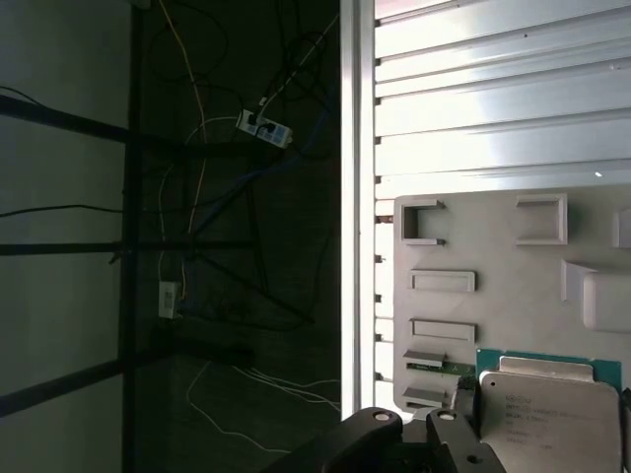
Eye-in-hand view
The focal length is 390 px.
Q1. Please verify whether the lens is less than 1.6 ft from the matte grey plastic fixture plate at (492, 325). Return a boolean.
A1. True

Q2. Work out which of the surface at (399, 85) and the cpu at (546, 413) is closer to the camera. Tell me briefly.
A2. It's the cpu at (546, 413).

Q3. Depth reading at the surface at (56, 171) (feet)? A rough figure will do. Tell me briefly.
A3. Around 4 ft.

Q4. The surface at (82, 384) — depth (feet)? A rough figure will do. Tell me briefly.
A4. About 5 ft.

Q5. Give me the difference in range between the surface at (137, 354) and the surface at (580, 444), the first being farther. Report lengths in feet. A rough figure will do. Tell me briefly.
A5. I'd say 5 ft.

